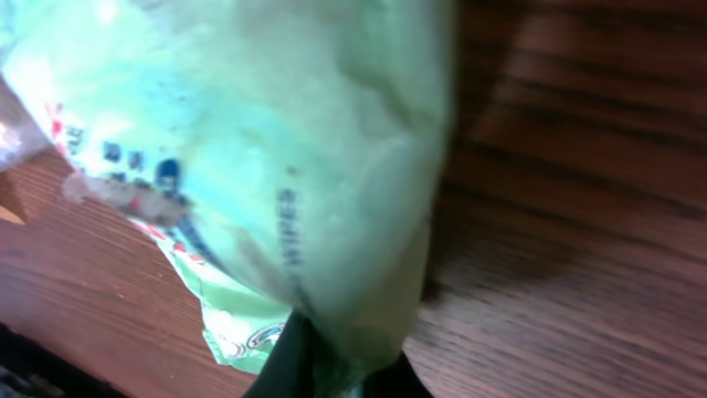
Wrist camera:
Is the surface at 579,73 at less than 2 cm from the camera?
No
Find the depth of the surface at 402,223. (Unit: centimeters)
6.9 cm
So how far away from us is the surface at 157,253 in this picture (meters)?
0.139 m
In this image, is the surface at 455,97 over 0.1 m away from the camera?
No
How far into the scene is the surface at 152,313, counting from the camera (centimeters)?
18.0 cm
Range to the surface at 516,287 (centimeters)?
7.8 cm
